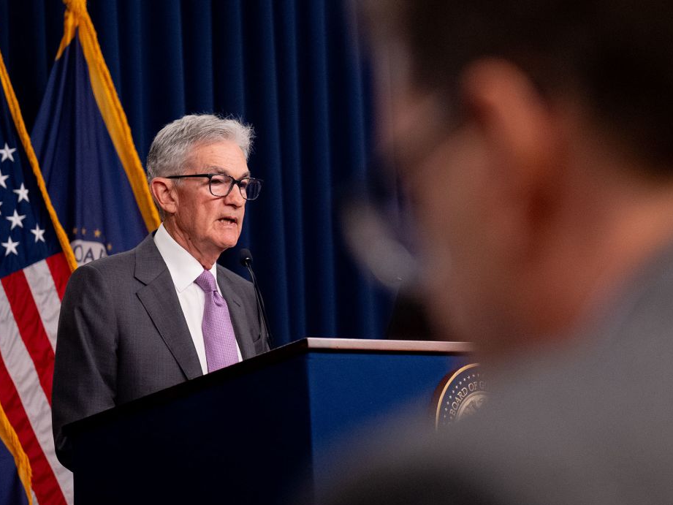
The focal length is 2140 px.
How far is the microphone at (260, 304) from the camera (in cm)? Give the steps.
Opposite edges: (242, 248), (269, 348)
Real size parallel to the image plane ≈ 36.2 cm
Apparent size = √((269 - 242)² + (348 - 248)²) = 104 px
Distance = focal length × real size / apparent size = 2140 × 36.2 / 104 = 744.9 cm
